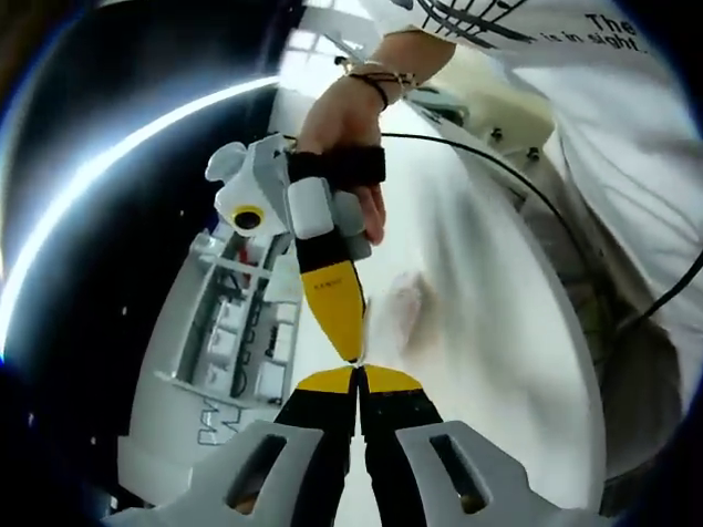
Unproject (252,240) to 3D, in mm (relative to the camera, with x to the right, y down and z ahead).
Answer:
(-1300, -299, 2908)

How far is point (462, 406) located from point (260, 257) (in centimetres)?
312.9

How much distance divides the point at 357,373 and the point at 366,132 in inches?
7.14

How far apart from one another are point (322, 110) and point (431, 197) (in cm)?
13.2

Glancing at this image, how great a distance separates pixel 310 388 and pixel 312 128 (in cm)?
17.8

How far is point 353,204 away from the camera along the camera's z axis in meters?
0.15

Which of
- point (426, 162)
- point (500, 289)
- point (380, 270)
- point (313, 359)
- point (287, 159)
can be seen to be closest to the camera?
point (500, 289)

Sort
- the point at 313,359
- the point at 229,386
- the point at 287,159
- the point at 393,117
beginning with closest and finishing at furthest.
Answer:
the point at 287,159 < the point at 393,117 < the point at 313,359 < the point at 229,386

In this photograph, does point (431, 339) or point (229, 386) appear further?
point (229, 386)

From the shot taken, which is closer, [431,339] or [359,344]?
[359,344]

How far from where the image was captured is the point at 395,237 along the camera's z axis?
0.28 meters

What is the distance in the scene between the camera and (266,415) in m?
1.16

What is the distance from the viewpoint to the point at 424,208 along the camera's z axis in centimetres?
22.6

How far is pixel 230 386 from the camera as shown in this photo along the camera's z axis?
174.6 cm

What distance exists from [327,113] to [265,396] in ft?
8.29

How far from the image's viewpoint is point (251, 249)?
2.92 metres

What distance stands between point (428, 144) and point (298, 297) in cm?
136.4

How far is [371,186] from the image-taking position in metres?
0.19

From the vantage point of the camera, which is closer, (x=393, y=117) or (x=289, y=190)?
(x=289, y=190)

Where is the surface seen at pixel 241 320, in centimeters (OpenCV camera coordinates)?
(-111.8, 57.8, 216.6)

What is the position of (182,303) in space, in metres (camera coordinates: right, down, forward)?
(-2.354, 0.556, 2.613)

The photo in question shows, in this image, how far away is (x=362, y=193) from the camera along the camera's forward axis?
0.18 meters

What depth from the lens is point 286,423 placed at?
0.06 m
